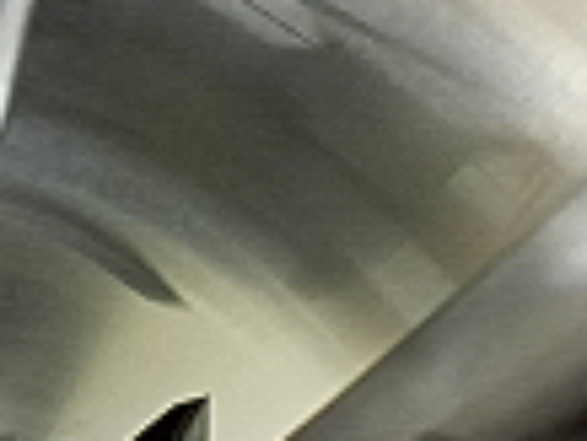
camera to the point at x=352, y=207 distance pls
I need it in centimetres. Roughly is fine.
16 cm
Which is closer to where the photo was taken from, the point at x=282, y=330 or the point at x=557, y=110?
the point at x=557, y=110
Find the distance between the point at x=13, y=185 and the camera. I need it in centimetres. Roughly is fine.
13 cm
